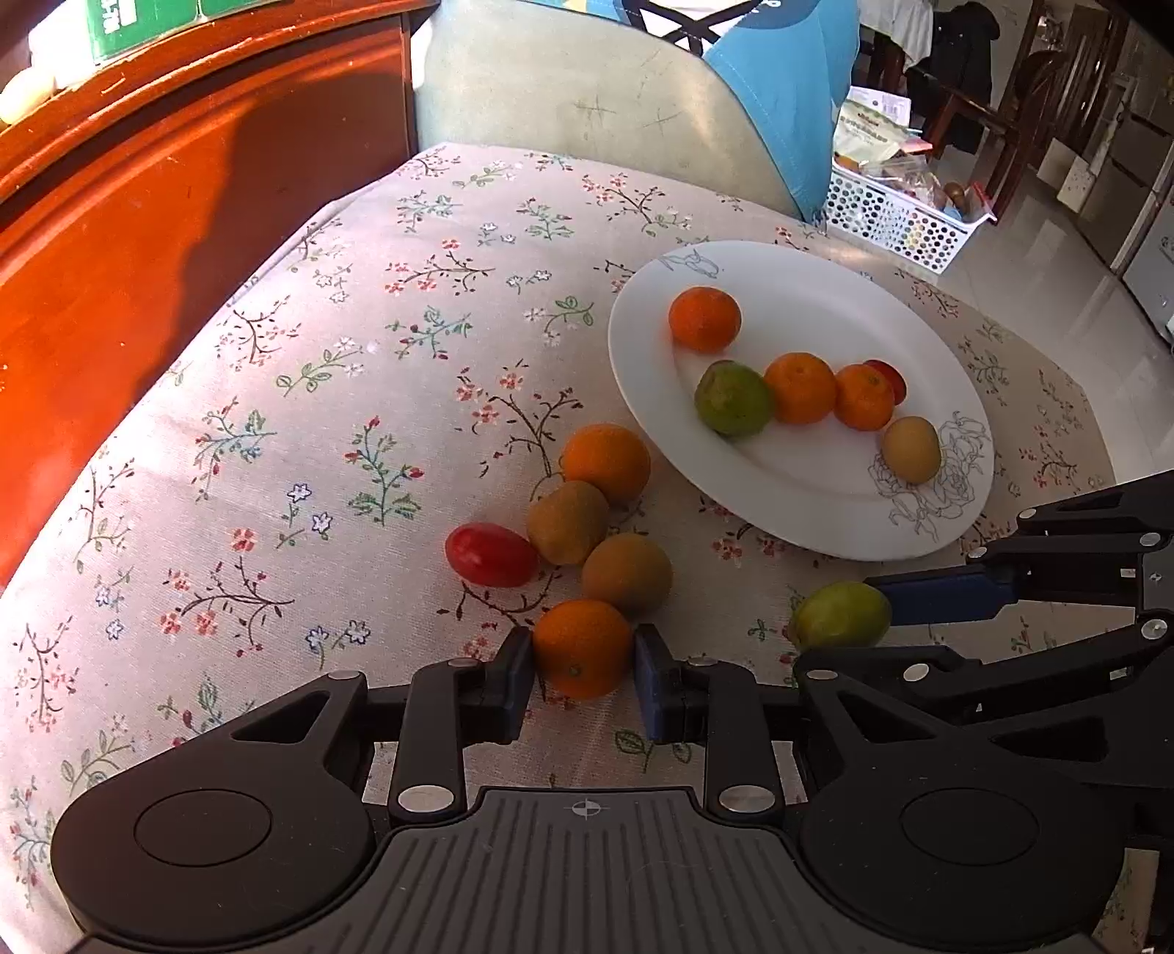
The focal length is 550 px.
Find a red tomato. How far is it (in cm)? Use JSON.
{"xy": [486, 555], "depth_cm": 17.1}
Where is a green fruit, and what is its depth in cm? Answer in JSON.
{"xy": [731, 398], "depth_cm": 20.1}
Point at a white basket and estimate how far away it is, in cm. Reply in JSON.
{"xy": [862, 207], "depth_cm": 97.0}
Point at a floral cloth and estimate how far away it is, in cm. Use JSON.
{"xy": [397, 385], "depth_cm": 22.8}
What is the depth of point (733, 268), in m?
0.274
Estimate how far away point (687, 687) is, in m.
0.111
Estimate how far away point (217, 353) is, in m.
0.228
